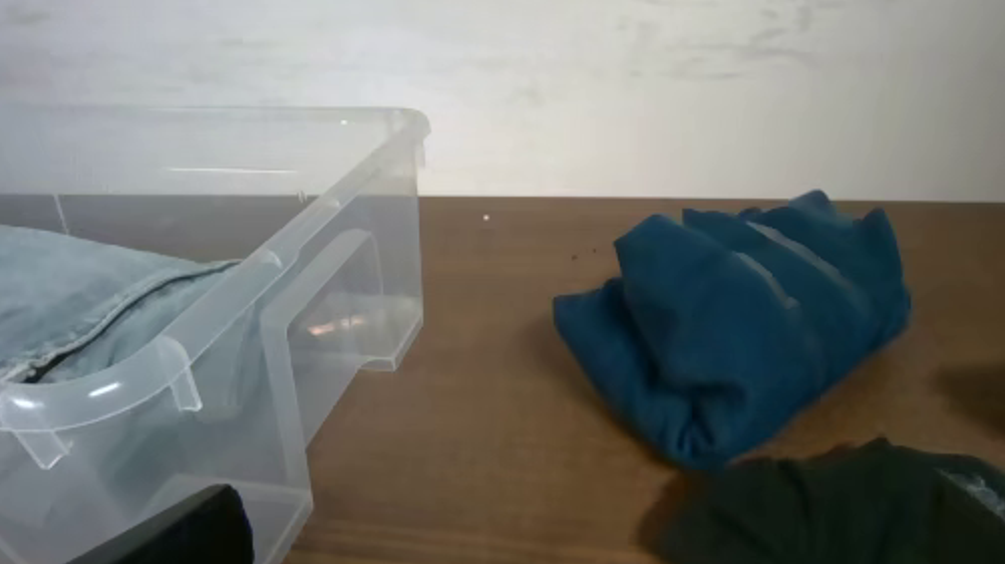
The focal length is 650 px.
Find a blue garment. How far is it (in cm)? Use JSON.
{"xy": [757, 296], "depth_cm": 30.5}
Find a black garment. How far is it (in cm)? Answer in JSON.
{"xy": [793, 522], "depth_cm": 25.6}
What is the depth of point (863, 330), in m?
0.352
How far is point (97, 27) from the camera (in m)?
0.587
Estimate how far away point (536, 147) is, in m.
0.604
